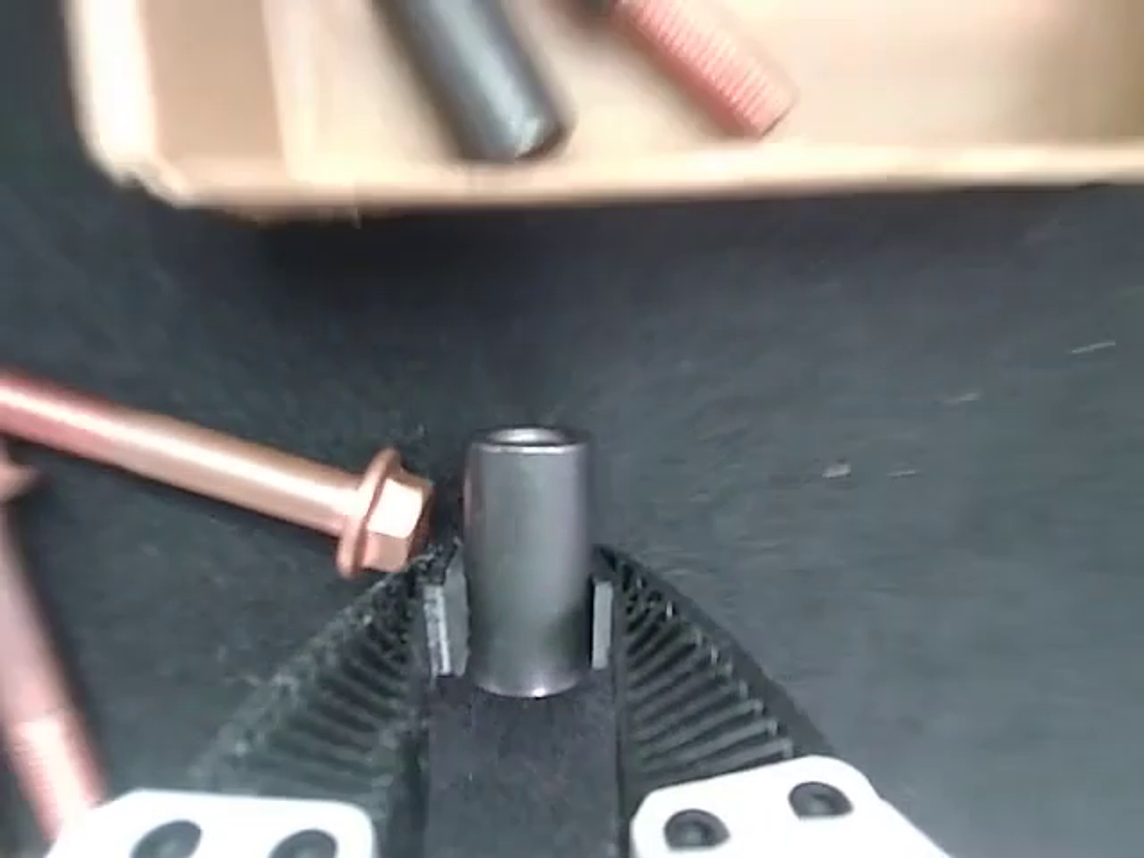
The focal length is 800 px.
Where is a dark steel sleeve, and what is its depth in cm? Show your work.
Location: (526, 478)
Edges: (528, 428), (528, 696)
Size in the image = 696 - 428 = 268 px
Real size ~ 4.1 cm
Depth = focal length * real size / size in the image = 800 * 4.1 / 268 = 12.2 cm
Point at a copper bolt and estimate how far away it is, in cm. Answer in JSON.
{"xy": [376, 510], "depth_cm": 14.1}
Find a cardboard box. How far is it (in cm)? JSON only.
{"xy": [269, 108], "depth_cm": 13.4}
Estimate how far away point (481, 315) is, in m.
0.142
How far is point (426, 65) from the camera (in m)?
0.128
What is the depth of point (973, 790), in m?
0.164
